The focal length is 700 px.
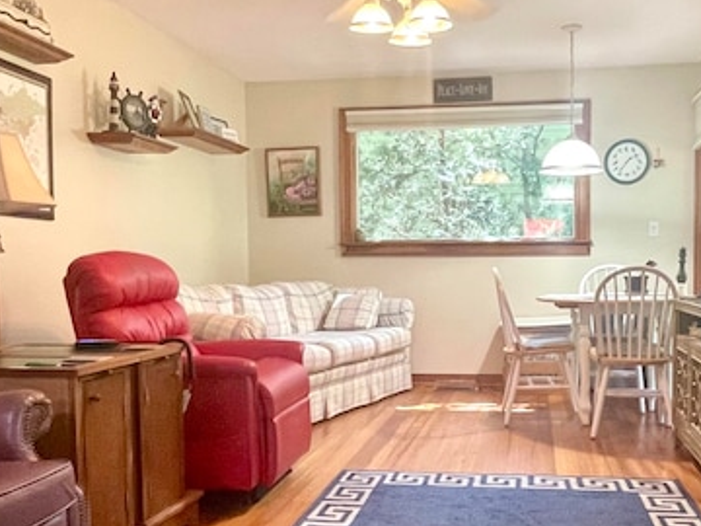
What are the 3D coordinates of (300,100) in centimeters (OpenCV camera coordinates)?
(-37, -128, 579)

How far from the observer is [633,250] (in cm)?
514

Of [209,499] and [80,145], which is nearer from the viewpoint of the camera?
[209,499]

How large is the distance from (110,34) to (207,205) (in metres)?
1.44

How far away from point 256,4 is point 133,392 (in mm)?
2548

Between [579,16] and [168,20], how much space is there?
2.42 meters

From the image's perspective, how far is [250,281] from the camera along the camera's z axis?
5939 millimetres

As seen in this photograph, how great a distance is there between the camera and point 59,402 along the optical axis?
2048 mm

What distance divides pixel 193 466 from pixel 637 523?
5.56 ft

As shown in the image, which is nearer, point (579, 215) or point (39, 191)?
point (39, 191)

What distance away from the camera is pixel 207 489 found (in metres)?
2.81

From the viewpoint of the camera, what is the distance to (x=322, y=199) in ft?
18.8

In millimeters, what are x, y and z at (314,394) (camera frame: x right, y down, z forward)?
(-204, 780, 4159)

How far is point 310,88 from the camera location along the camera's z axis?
577cm

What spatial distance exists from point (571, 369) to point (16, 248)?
3025mm

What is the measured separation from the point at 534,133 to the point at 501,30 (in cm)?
121

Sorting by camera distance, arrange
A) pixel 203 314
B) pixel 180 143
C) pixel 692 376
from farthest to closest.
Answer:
pixel 180 143 > pixel 203 314 > pixel 692 376

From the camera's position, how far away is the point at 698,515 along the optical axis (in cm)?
247

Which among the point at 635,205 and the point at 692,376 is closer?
the point at 692,376

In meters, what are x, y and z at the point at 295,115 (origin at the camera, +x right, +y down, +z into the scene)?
(-0.42, -1.16, 5.81)

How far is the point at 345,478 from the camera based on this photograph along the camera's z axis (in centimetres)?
312

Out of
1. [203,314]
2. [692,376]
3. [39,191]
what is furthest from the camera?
[203,314]

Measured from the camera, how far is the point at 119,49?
417 cm
